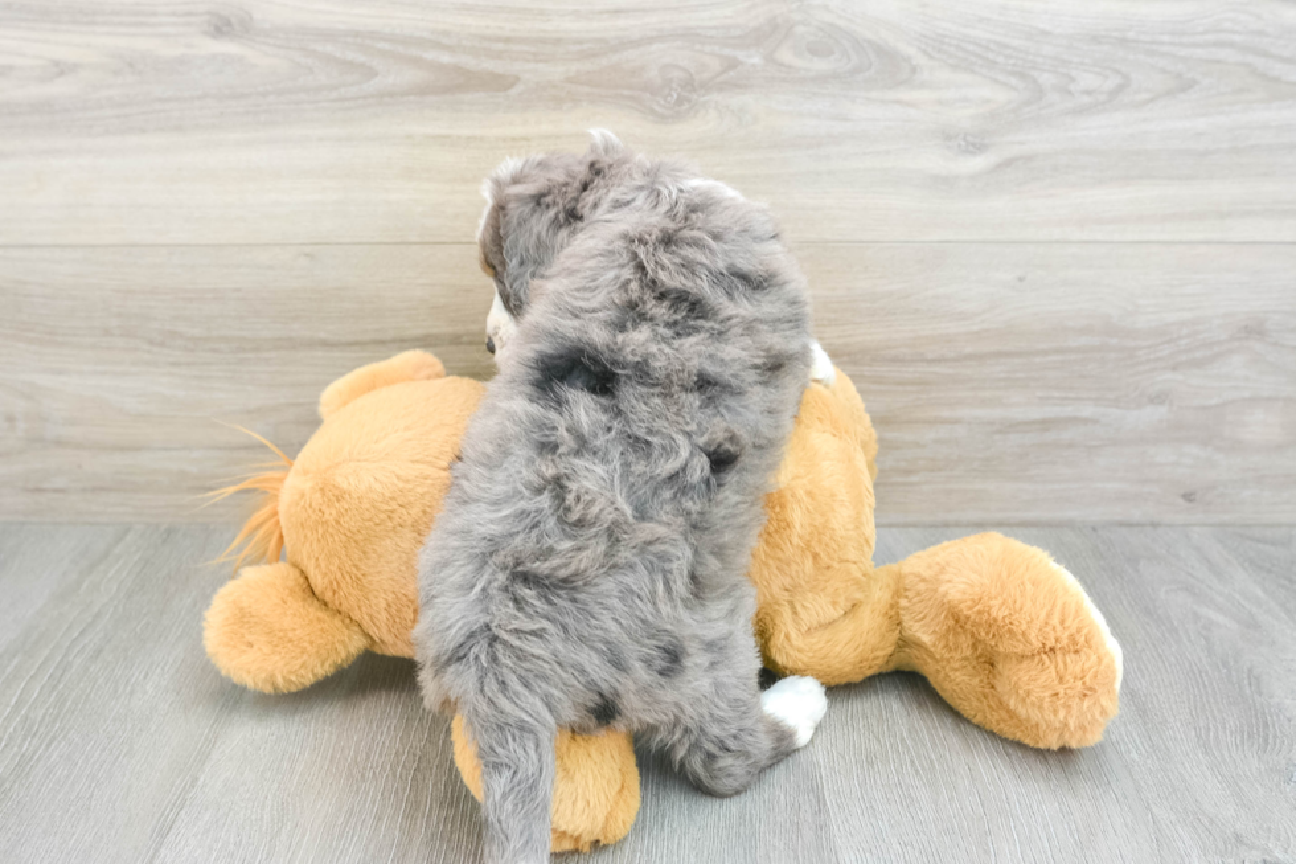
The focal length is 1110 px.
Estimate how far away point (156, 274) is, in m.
0.75
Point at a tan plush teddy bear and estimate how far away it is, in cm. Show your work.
Location: (799, 582)
Opposite edges: (243, 536), (1110, 635)
Apparent size = sqrt((1110 - 243)^2 + (635 - 536)^2) = 873 px
Real size ≈ 48.0 cm
Depth = focal length * real size / apparent size = 1110 * 48.0 / 873 = 61.0 cm
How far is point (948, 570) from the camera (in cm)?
62.6
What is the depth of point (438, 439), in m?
0.61
